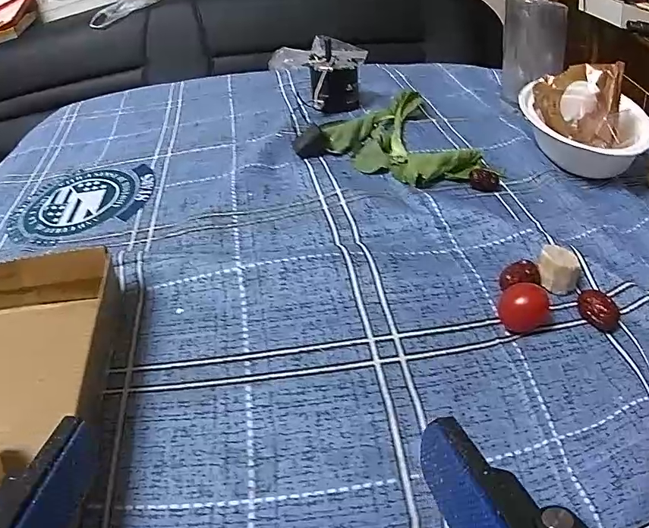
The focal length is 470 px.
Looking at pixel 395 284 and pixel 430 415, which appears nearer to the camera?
pixel 430 415

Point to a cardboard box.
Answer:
(90, 314)

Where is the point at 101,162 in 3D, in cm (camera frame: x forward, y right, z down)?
(46.3, -24.2, -11.6)

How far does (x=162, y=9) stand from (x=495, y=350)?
1.33m

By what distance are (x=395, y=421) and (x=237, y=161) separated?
306 millimetres

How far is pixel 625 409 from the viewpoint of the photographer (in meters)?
0.21

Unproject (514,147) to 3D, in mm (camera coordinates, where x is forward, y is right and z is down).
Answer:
(441, 196, -119)

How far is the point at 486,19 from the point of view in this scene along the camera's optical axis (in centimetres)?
122.5

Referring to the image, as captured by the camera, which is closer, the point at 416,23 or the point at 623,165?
the point at 623,165

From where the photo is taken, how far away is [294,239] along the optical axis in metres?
0.34

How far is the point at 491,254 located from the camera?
1.056ft

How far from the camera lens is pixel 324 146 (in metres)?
0.44

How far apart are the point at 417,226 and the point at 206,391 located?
0.631ft

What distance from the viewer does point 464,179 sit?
1.313ft

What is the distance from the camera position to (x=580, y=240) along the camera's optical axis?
333 mm

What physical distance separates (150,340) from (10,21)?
1512mm

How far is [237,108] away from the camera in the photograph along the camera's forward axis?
55.9cm

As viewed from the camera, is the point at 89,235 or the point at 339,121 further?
the point at 339,121
